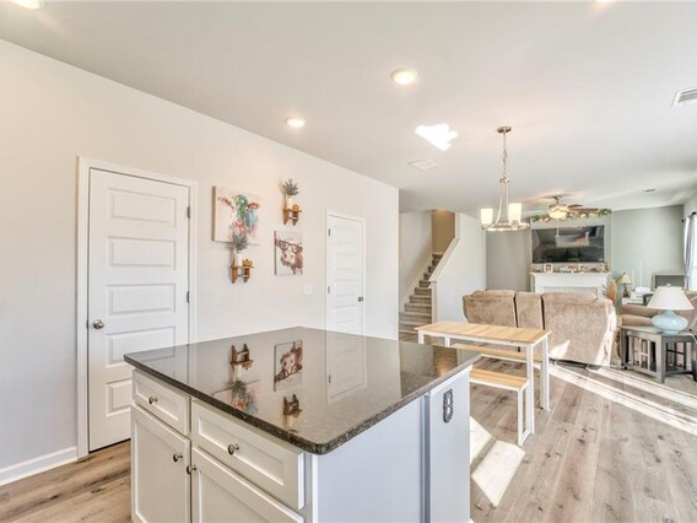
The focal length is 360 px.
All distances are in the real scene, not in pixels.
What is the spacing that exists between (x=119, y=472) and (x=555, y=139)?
179 inches

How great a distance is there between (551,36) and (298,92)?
1.70 meters

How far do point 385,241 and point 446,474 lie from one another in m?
4.21

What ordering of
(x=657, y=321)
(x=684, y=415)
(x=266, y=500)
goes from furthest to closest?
(x=657, y=321), (x=684, y=415), (x=266, y=500)

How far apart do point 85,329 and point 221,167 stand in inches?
66.6

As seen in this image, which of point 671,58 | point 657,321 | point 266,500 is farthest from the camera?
point 657,321

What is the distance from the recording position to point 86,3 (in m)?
1.90

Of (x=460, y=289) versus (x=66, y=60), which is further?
(x=460, y=289)

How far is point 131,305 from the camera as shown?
109 inches

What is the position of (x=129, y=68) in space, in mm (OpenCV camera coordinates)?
(-1472, -1302, 2494)

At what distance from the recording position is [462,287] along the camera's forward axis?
26.9 ft

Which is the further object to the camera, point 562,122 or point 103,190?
point 562,122

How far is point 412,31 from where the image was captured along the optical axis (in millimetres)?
2025

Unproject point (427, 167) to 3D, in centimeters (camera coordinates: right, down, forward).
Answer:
(102, -121, 467)

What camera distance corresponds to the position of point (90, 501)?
2063mm

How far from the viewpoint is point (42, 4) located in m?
1.93

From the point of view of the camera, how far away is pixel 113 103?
2.69m

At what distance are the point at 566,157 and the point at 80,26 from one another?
15.0 ft

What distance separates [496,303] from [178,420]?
4.42 m

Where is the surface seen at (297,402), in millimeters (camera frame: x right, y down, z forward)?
(-159, 443, 1156)

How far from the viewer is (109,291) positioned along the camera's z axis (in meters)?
2.65

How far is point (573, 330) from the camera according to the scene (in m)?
4.51

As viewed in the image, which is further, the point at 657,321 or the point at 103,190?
the point at 657,321
